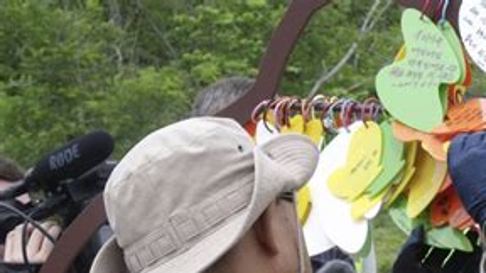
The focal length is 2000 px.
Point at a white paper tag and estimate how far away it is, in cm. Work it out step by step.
Pixel: (331, 203)
Edges: (334, 137), (341, 248)
Size in the image = sqrt((341 - 334)^2 + (248 - 137)^2) = 111 px
Actual size ≈ 16.2 cm
Distance = focal length * actual size / size in the image = 2000 * 16.2 / 111 = 291.9 cm
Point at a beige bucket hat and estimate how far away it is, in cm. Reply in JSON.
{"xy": [188, 206], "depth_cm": 240.3}
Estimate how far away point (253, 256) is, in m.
2.42
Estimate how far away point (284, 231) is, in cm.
244.1
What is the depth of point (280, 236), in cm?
243.6
